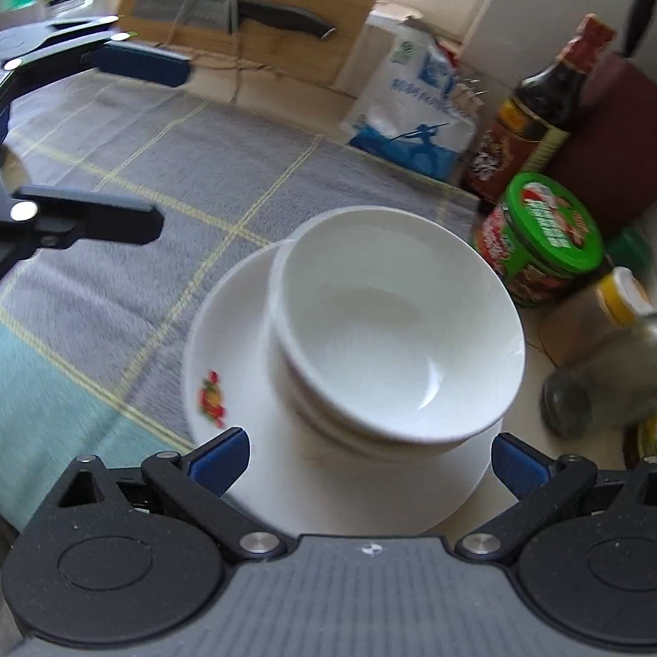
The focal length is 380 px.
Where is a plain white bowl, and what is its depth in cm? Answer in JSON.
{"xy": [388, 313], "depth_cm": 18.4}
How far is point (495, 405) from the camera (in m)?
0.135
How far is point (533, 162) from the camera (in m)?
0.304
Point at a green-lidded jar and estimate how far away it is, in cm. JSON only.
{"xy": [540, 238], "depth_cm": 26.6}
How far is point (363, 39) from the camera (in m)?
0.343
